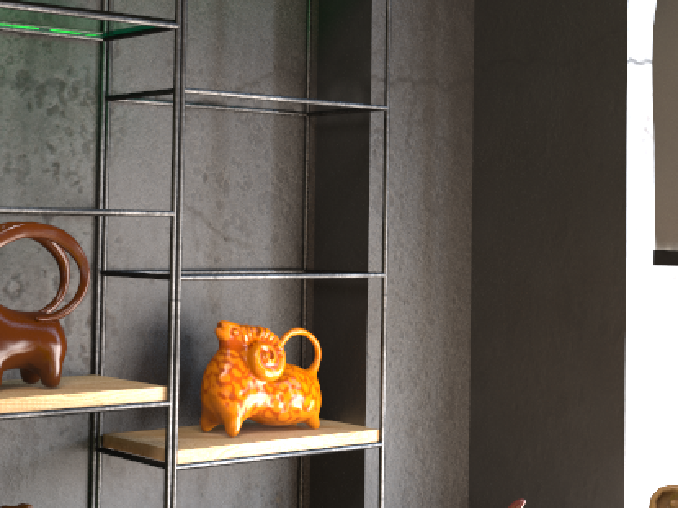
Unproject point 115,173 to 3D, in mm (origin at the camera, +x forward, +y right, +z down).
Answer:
(2822, -434, -157)

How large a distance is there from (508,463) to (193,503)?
0.67 m

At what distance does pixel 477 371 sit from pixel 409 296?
25cm

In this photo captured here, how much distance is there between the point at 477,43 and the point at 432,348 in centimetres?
68

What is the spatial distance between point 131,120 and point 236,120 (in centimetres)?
25

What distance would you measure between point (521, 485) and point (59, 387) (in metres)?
1.03

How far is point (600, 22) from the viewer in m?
2.88

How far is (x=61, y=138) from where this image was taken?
2.75 metres

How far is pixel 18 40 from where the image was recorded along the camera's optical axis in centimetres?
269

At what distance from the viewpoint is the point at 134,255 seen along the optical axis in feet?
9.37

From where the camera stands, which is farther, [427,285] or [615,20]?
[427,285]

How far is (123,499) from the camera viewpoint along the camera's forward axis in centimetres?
286

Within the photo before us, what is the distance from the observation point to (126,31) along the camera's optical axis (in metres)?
2.71

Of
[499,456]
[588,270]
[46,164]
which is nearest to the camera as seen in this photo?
[46,164]

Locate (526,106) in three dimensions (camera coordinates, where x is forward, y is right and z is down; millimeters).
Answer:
(3044, 399, -312)

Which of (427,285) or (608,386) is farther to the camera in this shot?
(427,285)

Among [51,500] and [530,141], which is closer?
[51,500]

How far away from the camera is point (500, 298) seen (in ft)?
10.2

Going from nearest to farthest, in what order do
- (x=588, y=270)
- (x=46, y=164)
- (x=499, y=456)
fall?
(x=46, y=164) < (x=588, y=270) < (x=499, y=456)

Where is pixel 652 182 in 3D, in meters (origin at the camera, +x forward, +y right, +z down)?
(2.89, 0.63, -0.14)

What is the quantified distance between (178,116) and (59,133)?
29 cm

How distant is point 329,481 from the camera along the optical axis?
10.1 feet

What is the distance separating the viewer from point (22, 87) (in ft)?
8.83
